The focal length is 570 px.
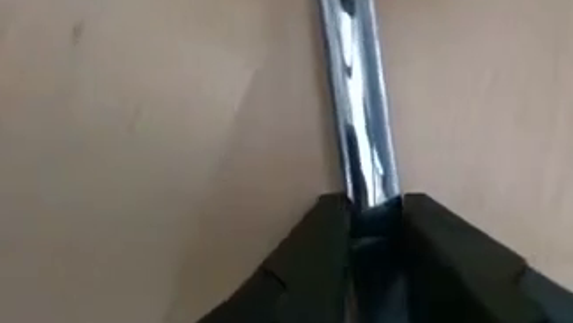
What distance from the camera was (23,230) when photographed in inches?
3.87

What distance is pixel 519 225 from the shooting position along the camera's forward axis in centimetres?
9.8

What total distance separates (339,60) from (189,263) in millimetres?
42

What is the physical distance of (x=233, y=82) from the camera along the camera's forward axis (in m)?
0.096

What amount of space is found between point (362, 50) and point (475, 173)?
0.029 metres

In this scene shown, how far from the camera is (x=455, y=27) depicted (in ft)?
0.321

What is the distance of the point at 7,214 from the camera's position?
98 millimetres

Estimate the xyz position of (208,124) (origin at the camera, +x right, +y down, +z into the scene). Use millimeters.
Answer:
(-13, -6, 96)

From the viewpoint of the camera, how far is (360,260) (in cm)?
9.5

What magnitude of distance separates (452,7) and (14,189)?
0.081 meters

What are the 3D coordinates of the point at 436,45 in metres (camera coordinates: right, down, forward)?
(0.026, -0.020, 0.097)

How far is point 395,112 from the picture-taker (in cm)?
9.7

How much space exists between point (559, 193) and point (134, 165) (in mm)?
74

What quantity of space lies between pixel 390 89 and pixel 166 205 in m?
0.042

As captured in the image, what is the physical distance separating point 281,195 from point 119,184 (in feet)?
0.088

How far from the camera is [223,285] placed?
0.315 feet

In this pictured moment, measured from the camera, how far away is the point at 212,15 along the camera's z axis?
3.80 inches

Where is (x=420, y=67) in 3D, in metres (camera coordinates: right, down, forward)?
(0.023, -0.016, 0.097)
